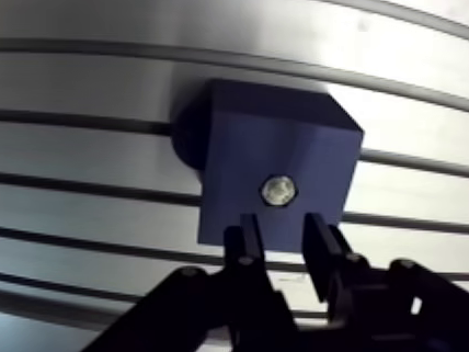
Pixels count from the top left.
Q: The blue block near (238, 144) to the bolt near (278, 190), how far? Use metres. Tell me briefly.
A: Going straight from the blue block near (238, 144) to the bolt near (278, 190) covers 0.03 m.
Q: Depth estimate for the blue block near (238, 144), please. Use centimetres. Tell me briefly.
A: The z-distance from the camera to the blue block near (238, 144) is 20 cm.
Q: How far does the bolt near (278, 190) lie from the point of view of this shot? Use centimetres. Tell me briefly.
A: The range from the camera to the bolt near (278, 190) is 21 cm.
